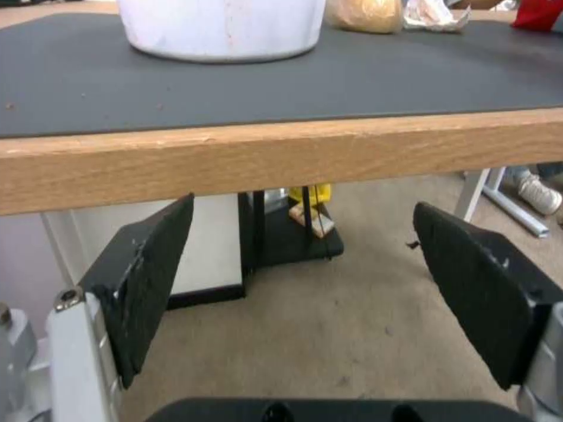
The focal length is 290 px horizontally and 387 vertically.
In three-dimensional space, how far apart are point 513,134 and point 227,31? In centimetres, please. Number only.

19.1

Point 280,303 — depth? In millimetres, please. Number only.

1072

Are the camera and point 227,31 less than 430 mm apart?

yes

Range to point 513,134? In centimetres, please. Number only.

16.7

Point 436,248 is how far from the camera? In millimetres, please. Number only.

108

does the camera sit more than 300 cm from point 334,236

no

